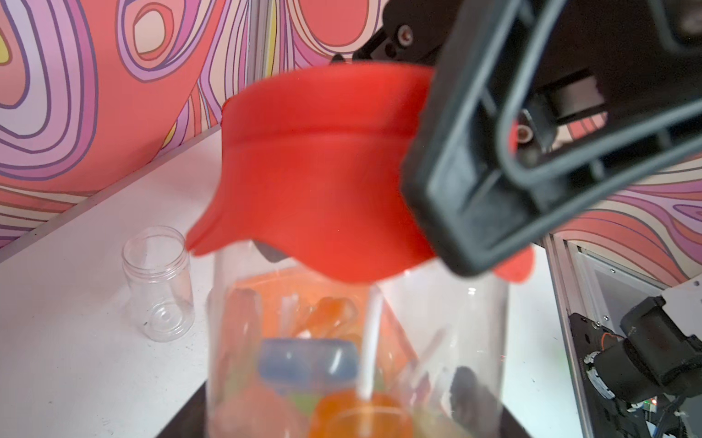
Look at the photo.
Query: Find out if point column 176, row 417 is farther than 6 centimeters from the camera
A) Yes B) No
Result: A
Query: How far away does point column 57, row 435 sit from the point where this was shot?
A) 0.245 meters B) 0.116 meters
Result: A
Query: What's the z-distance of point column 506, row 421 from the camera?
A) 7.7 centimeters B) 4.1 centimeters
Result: A
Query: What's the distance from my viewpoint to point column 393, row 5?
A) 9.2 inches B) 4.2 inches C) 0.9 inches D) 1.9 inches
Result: B
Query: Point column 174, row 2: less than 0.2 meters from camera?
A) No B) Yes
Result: A
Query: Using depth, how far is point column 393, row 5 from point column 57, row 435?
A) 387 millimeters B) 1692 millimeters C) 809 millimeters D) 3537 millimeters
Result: A
